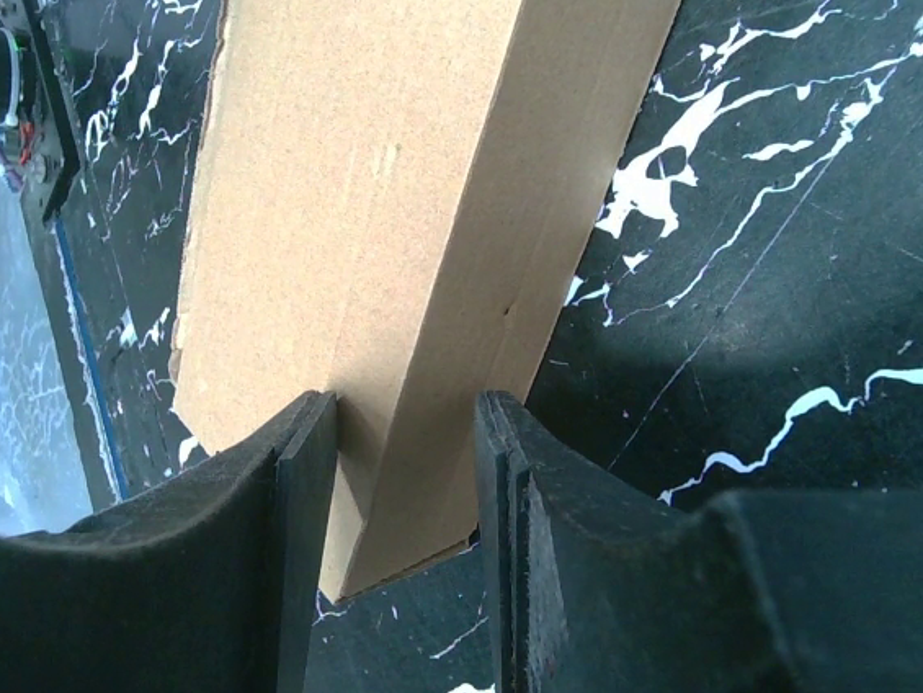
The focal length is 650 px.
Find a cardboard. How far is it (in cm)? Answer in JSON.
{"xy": [427, 93], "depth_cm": 12.2}
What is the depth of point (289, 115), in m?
0.151
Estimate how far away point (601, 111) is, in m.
0.136
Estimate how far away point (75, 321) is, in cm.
40.9
